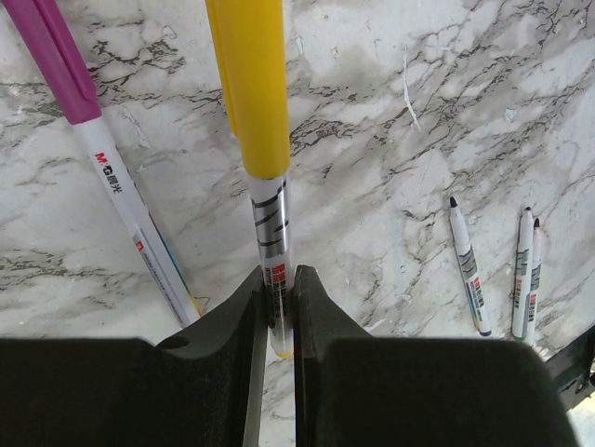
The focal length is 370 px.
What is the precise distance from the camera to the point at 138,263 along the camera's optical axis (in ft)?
0.502

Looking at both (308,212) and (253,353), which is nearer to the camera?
(253,353)

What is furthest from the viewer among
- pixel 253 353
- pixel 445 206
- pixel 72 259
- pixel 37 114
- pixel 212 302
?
pixel 445 206

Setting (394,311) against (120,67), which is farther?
(394,311)

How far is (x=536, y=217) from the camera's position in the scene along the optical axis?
27.4 centimetres

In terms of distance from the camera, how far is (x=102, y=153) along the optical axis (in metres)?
0.124

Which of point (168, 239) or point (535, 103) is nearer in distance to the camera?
point (168, 239)

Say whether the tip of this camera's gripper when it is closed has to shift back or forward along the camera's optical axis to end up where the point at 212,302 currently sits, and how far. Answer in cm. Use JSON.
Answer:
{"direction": "forward", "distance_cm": 2.6}

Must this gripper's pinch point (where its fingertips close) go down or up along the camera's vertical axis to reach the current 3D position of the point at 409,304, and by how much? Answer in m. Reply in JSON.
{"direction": "down", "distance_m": 0.032}

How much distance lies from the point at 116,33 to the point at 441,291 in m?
0.233

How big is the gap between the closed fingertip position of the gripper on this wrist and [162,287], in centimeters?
5.2

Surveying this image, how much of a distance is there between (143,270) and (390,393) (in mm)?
144

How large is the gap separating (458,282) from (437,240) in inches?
1.84

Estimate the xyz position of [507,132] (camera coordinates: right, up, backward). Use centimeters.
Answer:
(12.9, 6.0, -22.7)

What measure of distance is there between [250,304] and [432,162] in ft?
0.495

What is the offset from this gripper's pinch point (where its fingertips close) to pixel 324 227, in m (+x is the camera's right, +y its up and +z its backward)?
(0.020, 0.019, -0.040)

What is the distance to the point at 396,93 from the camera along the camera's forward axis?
0.181 meters

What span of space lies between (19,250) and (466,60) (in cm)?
22.4

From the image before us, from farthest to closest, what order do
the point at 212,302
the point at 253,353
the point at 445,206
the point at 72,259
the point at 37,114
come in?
the point at 445,206, the point at 212,302, the point at 72,259, the point at 37,114, the point at 253,353

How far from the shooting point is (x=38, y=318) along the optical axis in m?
0.143

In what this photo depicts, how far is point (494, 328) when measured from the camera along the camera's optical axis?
302 mm

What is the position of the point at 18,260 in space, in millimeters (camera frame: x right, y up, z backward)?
(-104, -12, -133)

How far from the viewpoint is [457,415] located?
0.031 m

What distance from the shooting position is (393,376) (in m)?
0.033

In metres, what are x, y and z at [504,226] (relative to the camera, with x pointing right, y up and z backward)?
(0.146, 0.001, -0.259)

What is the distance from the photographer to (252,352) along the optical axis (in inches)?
3.50

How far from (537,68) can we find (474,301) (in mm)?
157
